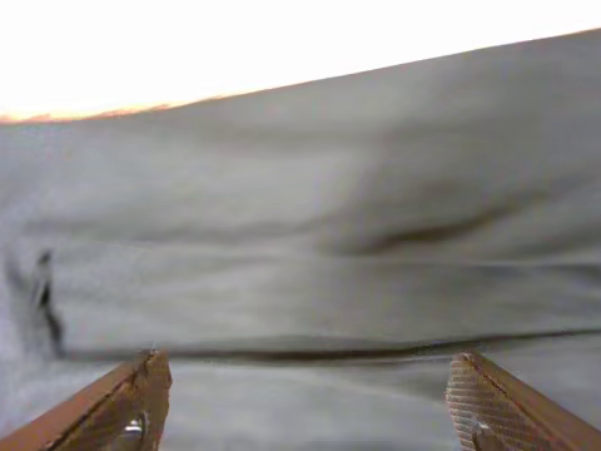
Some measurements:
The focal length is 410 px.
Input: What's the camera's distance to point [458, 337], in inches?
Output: about 8.9 inches
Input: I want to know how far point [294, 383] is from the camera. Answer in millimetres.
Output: about 257 millimetres
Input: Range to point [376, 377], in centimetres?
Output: about 24.3 centimetres
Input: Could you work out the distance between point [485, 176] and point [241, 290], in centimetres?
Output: about 15.9 centimetres
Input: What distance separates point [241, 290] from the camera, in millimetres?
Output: about 263 millimetres
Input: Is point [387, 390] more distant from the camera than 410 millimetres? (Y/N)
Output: N
